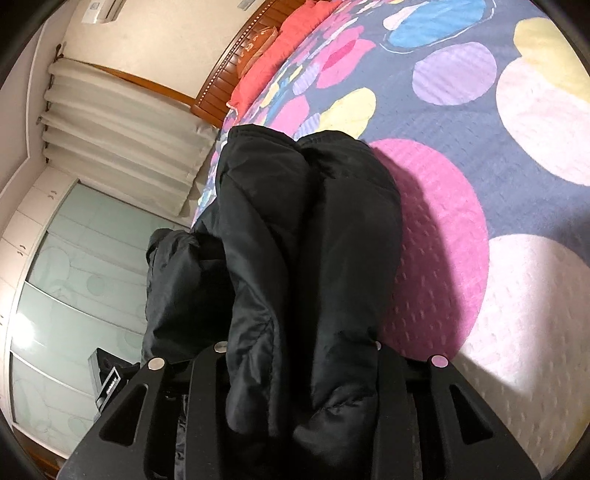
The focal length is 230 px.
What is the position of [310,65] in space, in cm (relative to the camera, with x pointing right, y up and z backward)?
(2.5, 38.4, -36.5)

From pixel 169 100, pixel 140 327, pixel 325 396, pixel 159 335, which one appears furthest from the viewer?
pixel 140 327

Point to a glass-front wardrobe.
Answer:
(73, 276)

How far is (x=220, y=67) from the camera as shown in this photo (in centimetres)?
117.8

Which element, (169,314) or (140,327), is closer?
(169,314)

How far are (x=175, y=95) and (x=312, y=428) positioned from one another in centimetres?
204.1

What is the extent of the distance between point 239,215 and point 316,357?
58mm

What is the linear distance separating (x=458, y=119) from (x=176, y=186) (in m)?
2.356

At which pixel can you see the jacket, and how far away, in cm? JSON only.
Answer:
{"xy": [306, 240], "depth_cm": 9.2}

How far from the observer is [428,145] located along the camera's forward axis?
0.108 m

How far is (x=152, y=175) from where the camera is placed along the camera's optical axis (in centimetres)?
179.9

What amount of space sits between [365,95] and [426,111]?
8.7 centimetres

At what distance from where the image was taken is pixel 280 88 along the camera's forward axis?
0.522 m

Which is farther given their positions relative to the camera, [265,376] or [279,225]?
[279,225]

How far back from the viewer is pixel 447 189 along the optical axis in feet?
0.316

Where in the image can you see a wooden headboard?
(236, 54)

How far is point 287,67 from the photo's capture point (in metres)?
0.643

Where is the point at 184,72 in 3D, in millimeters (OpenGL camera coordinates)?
(-874, 1340, -1180)

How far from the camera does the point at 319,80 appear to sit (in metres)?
0.282

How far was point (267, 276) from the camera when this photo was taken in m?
0.078
